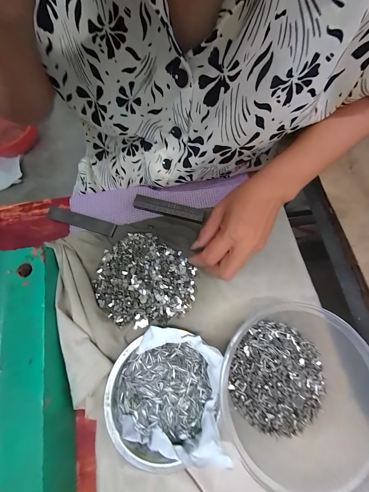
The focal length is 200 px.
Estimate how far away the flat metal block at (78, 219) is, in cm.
27.0
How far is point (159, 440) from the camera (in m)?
0.188
